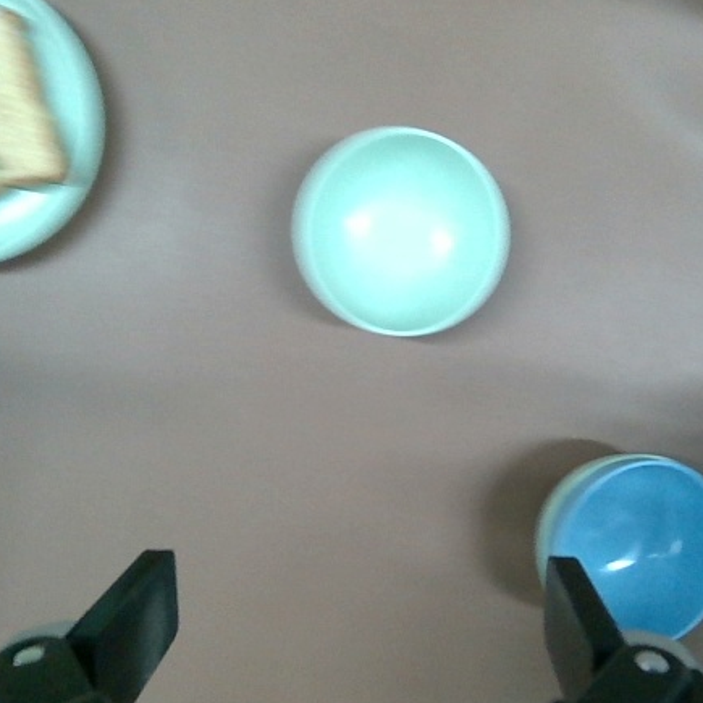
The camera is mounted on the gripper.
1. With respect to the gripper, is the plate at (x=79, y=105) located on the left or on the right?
left
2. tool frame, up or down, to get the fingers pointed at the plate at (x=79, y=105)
up
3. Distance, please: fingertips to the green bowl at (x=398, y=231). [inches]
12.9
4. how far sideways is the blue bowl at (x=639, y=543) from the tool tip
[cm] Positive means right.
19.2
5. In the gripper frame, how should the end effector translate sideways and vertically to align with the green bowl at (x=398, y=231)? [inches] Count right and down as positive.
(0.3, -4.9)
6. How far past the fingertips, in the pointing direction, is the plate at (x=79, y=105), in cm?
28.1
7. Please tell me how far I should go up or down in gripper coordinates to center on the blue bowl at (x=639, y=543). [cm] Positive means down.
11.1
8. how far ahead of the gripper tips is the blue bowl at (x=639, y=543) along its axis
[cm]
30.4
